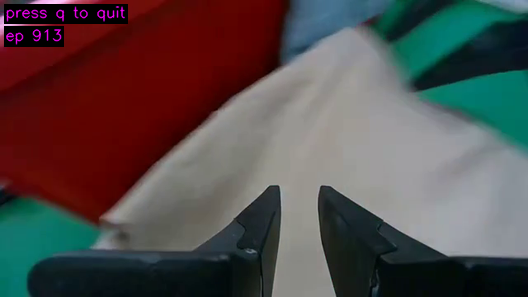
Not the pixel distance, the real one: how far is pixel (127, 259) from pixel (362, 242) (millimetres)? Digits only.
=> 50
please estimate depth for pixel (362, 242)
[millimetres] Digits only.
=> 63
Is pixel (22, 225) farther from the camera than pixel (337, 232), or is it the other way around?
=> pixel (22, 225)
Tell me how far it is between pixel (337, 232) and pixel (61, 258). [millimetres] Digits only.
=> 67
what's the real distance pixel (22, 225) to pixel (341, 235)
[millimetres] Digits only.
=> 352
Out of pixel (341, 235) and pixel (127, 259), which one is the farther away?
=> pixel (341, 235)
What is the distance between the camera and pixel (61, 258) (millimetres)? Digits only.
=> 36
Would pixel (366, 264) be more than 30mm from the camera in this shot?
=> Yep.
